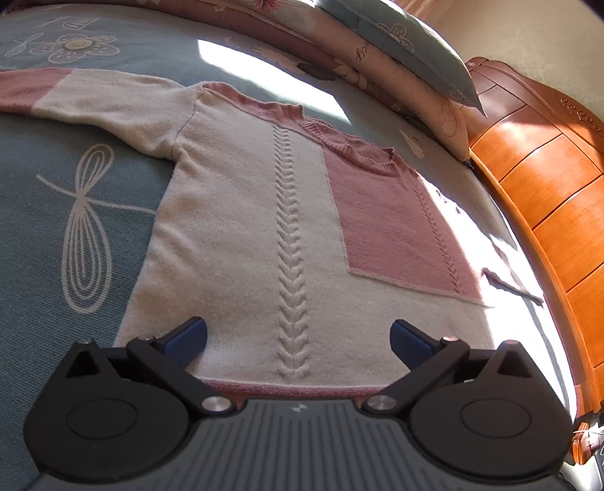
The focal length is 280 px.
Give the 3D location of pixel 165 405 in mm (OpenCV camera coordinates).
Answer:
(-32, 36, 55)

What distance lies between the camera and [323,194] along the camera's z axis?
28.3 centimetres

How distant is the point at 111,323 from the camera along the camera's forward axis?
121mm

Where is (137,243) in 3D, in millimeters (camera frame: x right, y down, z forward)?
(-100, -7, 154)

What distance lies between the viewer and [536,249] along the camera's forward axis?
682 millimetres

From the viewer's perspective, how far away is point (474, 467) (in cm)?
3.7

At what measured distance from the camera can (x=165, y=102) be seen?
238mm

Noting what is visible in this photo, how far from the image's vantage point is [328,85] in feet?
2.032

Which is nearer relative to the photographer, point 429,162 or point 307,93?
point 307,93

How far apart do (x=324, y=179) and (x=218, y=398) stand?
0.271m

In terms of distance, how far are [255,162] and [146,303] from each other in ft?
0.569

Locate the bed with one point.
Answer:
(49,234)

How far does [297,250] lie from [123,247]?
0.125m

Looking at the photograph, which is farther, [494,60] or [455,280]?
[494,60]

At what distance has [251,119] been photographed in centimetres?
30.8

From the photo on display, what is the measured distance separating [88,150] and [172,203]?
0.095 metres

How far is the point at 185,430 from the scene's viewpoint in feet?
0.158

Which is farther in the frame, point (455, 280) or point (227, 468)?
point (455, 280)
